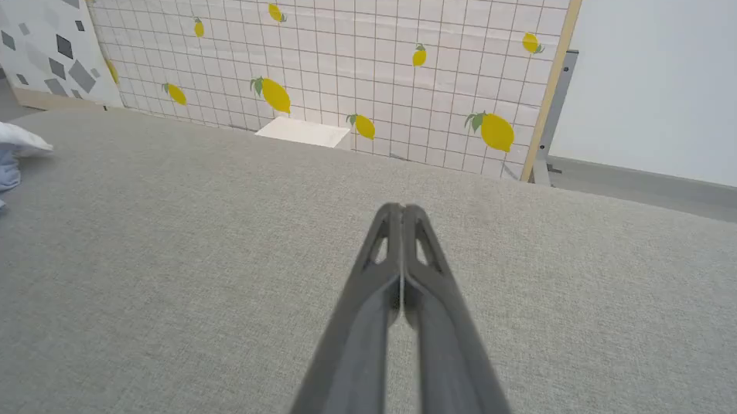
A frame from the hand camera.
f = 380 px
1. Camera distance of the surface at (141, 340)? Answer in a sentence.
The surface at (141, 340) is at a depth of 25.6 cm.
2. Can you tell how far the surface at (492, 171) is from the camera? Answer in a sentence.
From where the picture was taken, the surface at (492, 171) is about 93.9 cm away.
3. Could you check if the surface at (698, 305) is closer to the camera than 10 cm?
No
